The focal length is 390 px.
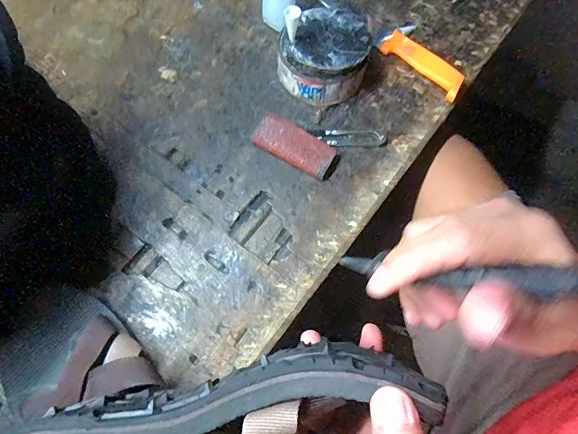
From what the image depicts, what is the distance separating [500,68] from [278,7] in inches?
11.00

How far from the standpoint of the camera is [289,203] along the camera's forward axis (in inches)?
16.47

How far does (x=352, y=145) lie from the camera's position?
447mm

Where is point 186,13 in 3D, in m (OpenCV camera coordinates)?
(-0.138, -0.273, 0.520)

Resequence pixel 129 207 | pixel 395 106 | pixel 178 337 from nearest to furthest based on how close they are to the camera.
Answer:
pixel 178 337 < pixel 129 207 < pixel 395 106

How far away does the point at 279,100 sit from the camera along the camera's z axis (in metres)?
0.47

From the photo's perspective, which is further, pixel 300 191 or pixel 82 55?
pixel 82 55

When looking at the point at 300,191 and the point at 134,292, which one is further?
the point at 300,191

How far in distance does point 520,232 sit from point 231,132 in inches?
13.45

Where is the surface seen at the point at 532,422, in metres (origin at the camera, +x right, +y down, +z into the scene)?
(0.197, 0.166, 0.314)

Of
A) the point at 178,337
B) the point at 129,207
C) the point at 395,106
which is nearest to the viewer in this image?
the point at 178,337

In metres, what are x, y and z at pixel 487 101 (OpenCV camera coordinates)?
(0.254, -0.148, 0.496)

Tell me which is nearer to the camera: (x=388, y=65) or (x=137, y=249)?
(x=137, y=249)

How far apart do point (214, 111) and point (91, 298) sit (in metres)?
0.24

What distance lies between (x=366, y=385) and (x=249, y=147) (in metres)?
0.32

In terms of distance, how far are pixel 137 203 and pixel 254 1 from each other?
323mm

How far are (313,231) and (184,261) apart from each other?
0.445ft

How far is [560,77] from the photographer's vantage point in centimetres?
42.2

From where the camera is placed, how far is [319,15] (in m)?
0.45

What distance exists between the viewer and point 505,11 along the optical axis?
0.54 metres

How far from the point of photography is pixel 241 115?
1.503 ft

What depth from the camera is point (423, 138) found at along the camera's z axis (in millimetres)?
455

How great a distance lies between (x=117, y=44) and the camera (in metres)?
0.50
